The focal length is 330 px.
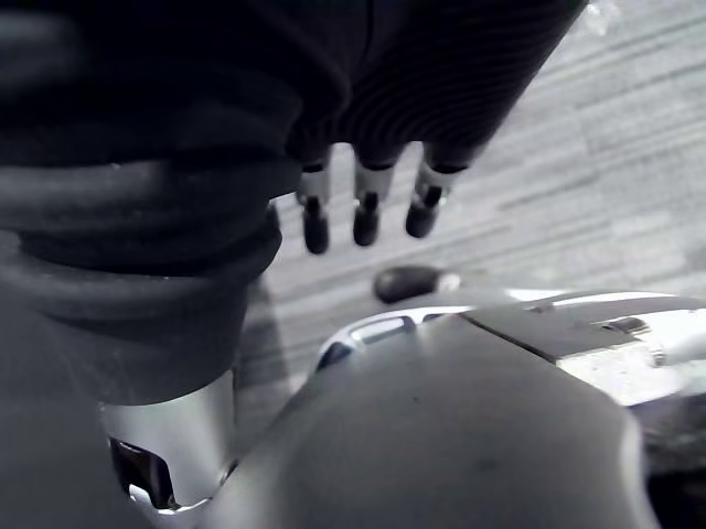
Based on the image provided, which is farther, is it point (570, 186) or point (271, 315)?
point (271, 315)

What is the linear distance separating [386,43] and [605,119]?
1.916ft

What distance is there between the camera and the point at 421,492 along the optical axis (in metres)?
0.08

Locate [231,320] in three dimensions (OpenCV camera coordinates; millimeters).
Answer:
(-23, 9, 69)

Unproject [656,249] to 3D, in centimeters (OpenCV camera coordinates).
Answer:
(43.6, -3.9, 45.9)

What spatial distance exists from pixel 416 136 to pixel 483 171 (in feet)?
1.55

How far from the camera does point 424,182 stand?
15.2 cm

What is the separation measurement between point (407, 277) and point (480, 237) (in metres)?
0.13

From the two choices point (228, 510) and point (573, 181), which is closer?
point (228, 510)

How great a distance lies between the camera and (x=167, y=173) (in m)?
0.04

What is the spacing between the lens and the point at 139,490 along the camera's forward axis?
9.7 centimetres

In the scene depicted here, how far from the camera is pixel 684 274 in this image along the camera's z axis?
1.477 feet

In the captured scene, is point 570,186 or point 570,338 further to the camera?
point 570,186

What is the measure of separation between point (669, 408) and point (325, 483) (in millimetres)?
133

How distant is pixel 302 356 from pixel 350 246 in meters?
0.21

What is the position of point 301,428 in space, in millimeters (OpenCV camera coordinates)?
(-14, 48, 107)

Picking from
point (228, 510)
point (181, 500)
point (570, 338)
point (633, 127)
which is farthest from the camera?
point (633, 127)

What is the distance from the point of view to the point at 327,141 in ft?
0.30

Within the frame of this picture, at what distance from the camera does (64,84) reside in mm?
31

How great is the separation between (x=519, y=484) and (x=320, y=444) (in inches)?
2.03

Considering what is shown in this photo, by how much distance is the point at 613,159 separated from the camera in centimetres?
47.2

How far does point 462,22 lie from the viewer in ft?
0.20

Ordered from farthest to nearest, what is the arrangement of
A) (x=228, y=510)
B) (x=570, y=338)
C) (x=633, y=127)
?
(x=633, y=127) > (x=570, y=338) > (x=228, y=510)
